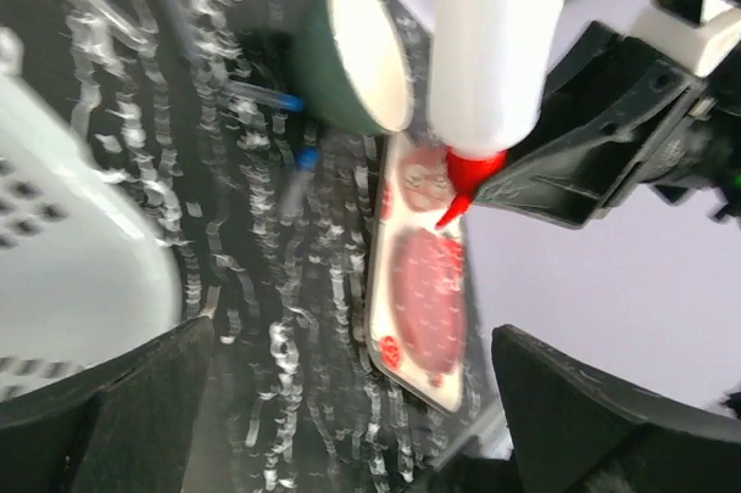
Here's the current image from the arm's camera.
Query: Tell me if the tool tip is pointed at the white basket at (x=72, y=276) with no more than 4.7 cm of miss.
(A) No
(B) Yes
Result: (A) No
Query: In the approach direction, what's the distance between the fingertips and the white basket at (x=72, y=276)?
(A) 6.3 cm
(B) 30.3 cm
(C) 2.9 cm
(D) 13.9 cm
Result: (C) 2.9 cm
